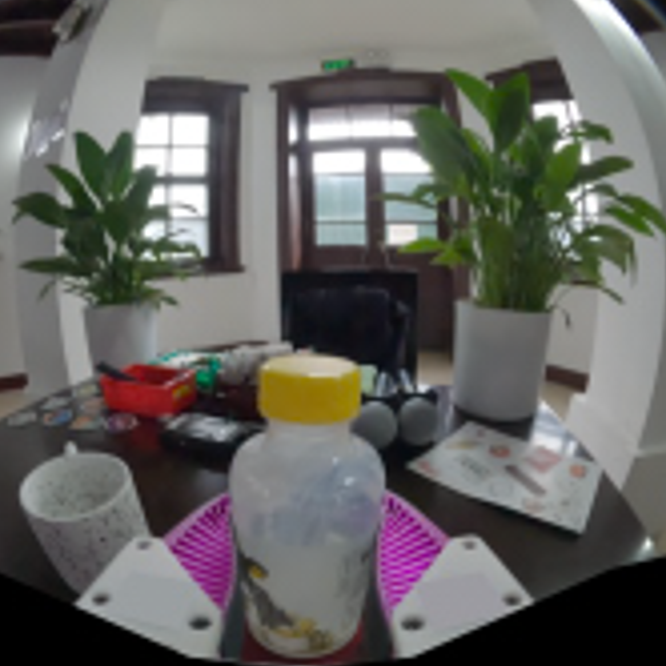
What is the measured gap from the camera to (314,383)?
0.102m

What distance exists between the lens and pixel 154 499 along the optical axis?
0.280 m

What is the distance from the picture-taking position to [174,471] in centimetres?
33.3

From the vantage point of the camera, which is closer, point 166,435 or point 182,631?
point 182,631

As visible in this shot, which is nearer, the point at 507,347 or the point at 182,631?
the point at 182,631

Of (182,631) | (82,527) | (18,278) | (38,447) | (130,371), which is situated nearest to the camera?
(182,631)

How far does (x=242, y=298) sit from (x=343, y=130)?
2127 millimetres

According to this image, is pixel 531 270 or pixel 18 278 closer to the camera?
pixel 531 270

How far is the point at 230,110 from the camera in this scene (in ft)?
9.994

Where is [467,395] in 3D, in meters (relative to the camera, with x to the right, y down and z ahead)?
(0.203, 0.090, 0.495)

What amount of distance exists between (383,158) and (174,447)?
3.629 m

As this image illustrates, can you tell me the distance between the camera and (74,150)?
38.35 inches

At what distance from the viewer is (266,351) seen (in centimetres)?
53.1

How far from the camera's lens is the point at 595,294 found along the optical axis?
7.573ft

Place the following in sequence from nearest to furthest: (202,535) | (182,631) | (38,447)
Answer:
(182,631) < (202,535) < (38,447)

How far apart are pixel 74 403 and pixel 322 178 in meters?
3.509

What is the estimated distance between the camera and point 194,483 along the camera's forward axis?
316mm

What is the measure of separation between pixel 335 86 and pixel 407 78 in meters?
0.750

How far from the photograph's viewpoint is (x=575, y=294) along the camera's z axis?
2.484 m

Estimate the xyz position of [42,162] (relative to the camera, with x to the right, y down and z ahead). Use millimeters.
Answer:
(-1187, -753, 934)

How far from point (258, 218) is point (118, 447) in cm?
328.0

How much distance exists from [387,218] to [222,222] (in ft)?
5.473

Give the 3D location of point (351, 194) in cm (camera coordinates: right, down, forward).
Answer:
(20.9, -145.0, 348.2)
